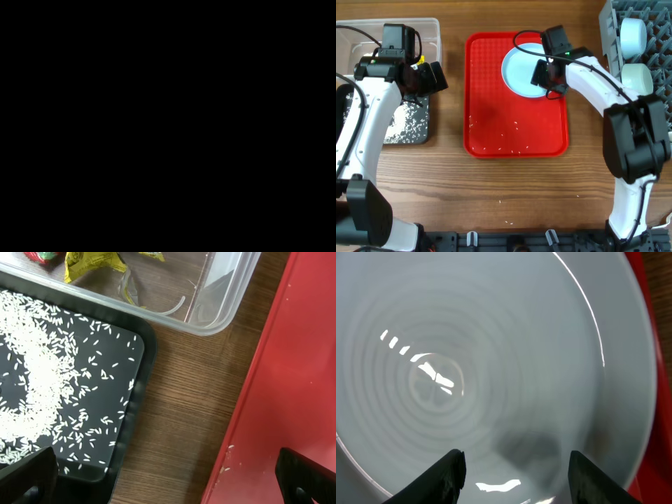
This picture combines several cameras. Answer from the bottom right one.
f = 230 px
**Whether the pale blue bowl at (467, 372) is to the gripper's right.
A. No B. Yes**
A

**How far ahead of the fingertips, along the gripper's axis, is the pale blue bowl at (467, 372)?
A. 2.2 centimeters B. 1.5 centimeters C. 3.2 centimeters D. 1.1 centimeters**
C

